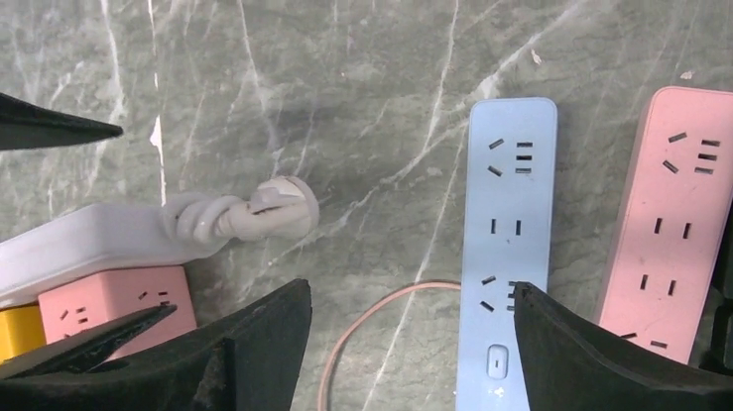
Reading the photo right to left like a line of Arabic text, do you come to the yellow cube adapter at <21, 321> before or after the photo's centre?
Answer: after
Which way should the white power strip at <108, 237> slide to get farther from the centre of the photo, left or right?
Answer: left
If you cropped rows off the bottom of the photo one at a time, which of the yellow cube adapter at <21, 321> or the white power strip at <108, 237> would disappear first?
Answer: the yellow cube adapter
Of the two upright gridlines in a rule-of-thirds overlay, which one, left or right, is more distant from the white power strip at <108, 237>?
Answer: right
